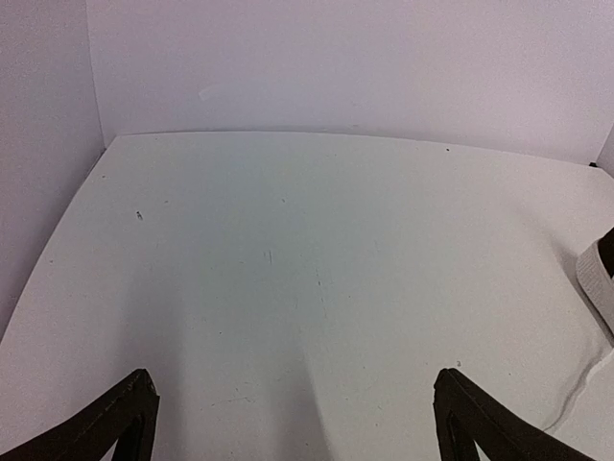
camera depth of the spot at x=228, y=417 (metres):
0.168
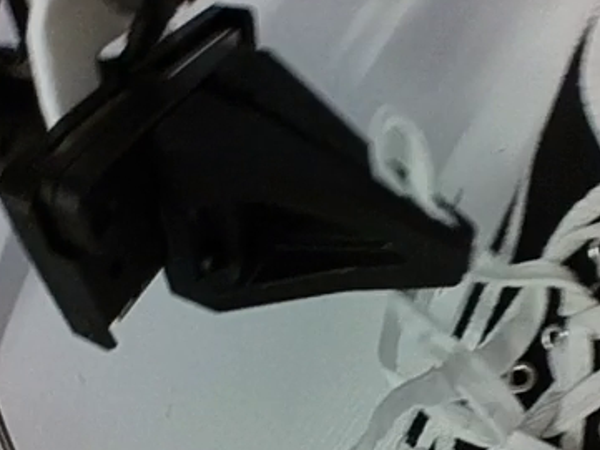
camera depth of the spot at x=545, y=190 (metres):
0.138
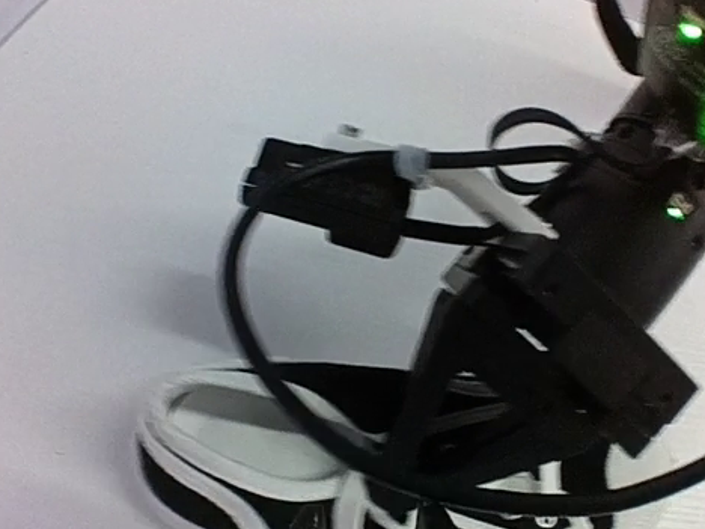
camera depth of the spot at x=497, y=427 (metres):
0.169
